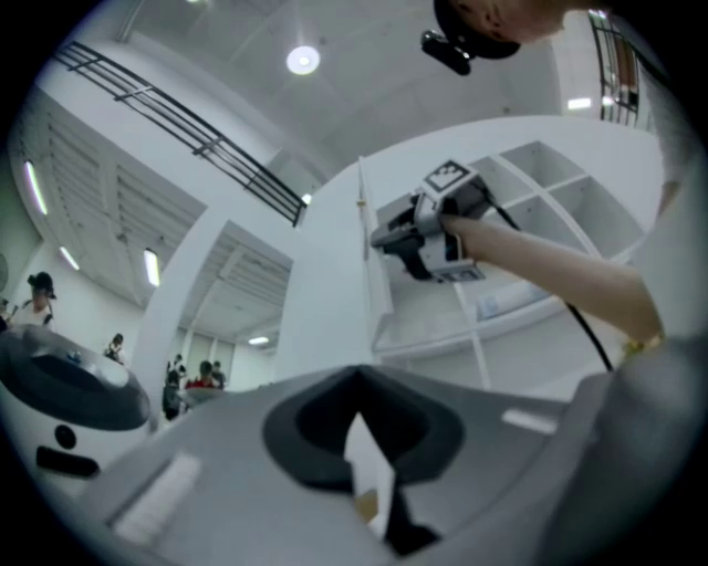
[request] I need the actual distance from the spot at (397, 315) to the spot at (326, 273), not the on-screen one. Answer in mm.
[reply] 652 mm.
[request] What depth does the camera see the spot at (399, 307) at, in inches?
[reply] 29.4 in.
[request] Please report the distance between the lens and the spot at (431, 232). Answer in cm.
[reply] 20.0 cm.
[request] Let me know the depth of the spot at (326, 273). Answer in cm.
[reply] 120.3 cm.
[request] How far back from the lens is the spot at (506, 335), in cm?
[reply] 44.4 cm.
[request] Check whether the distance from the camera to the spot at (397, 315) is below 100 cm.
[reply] Yes.
